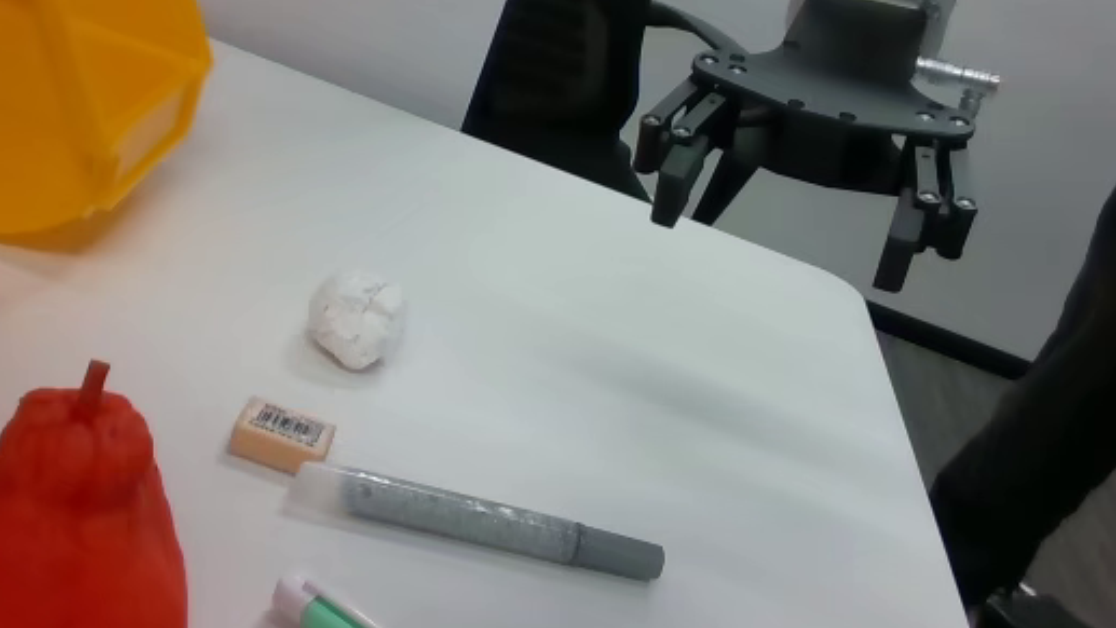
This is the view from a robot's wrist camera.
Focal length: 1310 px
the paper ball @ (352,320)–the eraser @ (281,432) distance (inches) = 3.1
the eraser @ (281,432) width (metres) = 0.022
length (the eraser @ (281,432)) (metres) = 0.033
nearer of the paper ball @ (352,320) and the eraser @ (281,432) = eraser
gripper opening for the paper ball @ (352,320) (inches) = 1.5
